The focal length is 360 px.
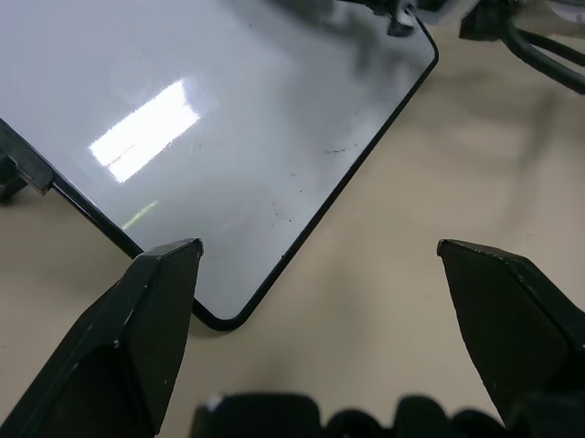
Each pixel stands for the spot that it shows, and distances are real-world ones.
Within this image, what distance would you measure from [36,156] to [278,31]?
0.131 m

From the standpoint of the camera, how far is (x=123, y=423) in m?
0.064

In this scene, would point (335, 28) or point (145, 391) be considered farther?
point (335, 28)

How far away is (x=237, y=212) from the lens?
0.163 m

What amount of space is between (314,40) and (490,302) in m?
0.172

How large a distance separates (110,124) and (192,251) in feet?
0.251

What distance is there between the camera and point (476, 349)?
8.3 cm

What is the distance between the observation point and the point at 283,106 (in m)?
0.184

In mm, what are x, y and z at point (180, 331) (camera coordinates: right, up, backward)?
(-26, -26, -84)

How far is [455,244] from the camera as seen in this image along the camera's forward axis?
9.8 centimetres

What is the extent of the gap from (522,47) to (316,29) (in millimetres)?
107

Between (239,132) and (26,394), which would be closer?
(26,394)

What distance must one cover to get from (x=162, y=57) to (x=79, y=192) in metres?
0.069

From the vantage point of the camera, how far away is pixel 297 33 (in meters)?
0.194

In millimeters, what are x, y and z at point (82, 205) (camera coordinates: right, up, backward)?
(-77, 5, -131)

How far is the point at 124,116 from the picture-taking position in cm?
14.4

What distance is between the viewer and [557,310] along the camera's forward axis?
0.063 m

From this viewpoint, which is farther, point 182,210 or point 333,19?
point 333,19

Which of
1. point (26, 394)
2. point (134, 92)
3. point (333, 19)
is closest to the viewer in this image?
point (26, 394)

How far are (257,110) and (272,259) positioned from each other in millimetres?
73

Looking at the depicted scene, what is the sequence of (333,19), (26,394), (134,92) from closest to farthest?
(26,394) < (134,92) < (333,19)

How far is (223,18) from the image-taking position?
0.173m

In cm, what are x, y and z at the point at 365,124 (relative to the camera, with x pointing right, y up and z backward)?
(4.3, 5.6, -21.2)
